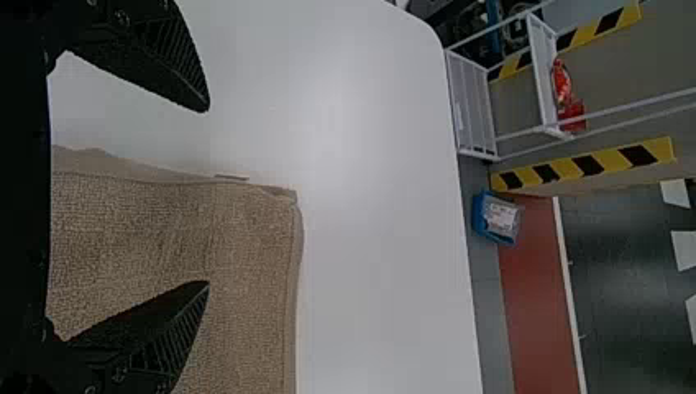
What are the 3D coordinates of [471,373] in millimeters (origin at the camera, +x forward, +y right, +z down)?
(390, 137, 197)

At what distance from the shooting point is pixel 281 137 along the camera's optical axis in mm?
288

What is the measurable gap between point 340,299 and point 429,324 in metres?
0.116

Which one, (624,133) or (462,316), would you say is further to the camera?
(624,133)

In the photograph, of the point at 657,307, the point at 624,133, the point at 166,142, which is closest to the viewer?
the point at 166,142

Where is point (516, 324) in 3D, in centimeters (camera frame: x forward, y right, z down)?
(203.2, 96.7, 74.1)

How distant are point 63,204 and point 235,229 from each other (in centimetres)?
9.6

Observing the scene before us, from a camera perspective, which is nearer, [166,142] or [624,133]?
[166,142]

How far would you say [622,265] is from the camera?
133.75 inches

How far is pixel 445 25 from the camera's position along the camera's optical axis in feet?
6.643

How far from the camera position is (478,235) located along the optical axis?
191.9cm

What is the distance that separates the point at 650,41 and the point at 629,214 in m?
3.059

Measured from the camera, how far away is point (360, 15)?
14.42 inches

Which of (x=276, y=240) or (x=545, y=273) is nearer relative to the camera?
(x=276, y=240)

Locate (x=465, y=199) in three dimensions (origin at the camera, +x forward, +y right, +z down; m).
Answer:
(1.874, 0.618, 0.021)

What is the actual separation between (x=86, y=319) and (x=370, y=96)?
0.943 feet

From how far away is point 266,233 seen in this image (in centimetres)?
25.7

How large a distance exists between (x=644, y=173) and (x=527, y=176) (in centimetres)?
51.2

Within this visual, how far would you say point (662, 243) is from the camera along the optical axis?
4504mm

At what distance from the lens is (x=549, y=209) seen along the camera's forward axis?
2552 millimetres

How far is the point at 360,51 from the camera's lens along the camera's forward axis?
358 mm

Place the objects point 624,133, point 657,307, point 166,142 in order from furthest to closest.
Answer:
point 657,307 > point 624,133 > point 166,142

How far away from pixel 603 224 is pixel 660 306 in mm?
1720
